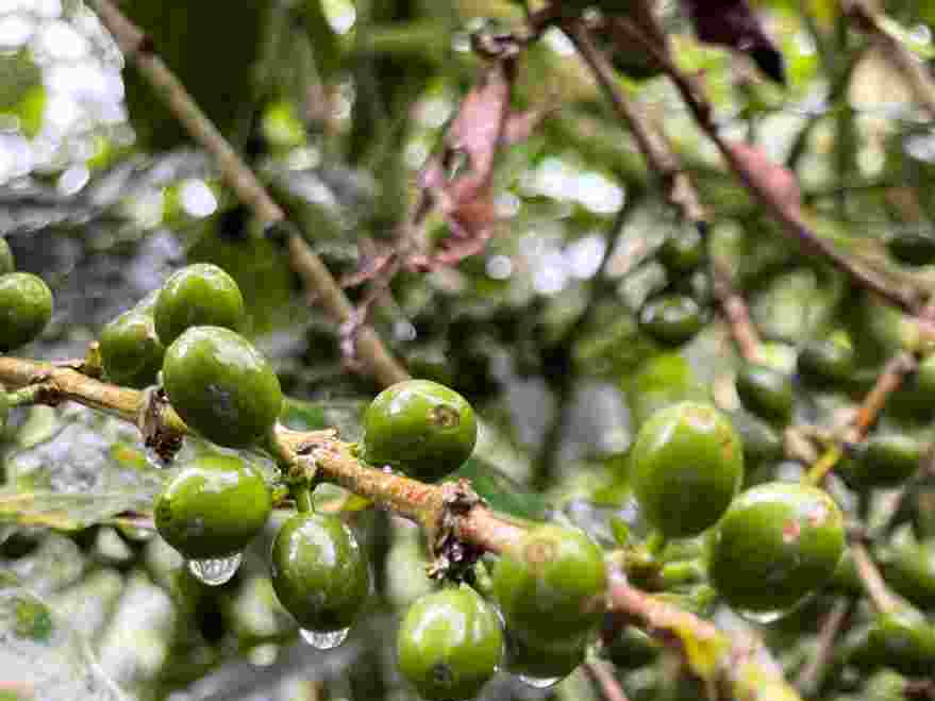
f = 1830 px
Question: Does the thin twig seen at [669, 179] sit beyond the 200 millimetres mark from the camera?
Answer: Yes

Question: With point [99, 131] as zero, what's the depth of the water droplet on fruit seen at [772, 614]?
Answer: -221 millimetres

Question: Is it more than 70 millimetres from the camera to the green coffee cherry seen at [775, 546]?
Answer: Yes

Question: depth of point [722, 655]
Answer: 168 millimetres

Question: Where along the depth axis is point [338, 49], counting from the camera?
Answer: 407 millimetres

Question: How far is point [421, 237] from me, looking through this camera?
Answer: 284 millimetres

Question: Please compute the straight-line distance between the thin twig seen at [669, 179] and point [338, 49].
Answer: 122 millimetres

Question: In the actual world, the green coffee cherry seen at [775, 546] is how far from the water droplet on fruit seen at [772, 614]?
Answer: 9 millimetres

